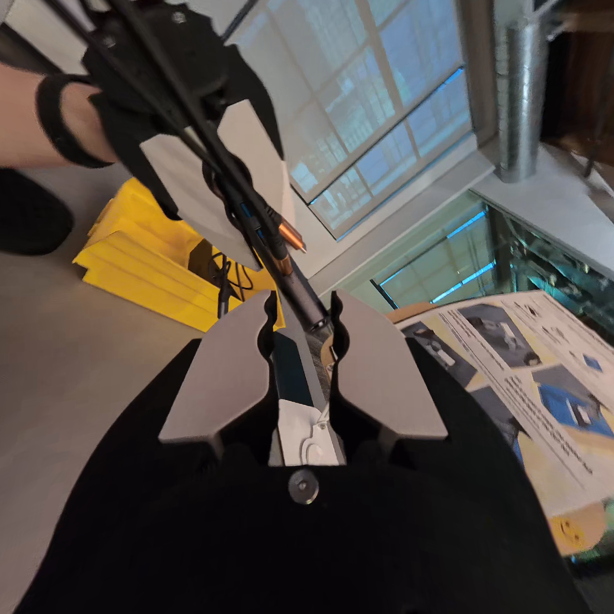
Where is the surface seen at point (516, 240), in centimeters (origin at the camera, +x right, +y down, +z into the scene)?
(296.1, -94.8, 364.4)

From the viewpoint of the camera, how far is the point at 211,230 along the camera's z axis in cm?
14.8

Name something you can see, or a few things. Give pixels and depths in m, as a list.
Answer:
- printed instruction sheet (498, 365): 0.374 m
- yellow bin (139, 246): 0.300 m
- loose plug (292, 236): 0.153 m

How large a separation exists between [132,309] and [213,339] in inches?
13.31

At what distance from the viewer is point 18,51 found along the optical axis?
5.526 feet

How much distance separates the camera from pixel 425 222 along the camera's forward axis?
11.407 feet

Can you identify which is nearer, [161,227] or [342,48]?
[161,227]

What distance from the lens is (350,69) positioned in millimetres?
2350

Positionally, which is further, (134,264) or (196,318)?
(196,318)

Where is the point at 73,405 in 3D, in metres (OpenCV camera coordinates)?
(-0.223, 0.094, 0.246)

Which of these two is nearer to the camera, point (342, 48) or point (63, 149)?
point (63, 149)

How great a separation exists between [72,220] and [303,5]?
2771mm

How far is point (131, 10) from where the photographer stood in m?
0.083

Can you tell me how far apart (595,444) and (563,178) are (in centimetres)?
346.8

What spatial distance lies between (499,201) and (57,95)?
3.650 meters

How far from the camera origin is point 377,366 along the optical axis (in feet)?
0.270

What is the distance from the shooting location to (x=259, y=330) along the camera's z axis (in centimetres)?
9.8

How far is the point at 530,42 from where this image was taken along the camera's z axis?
1.860 metres
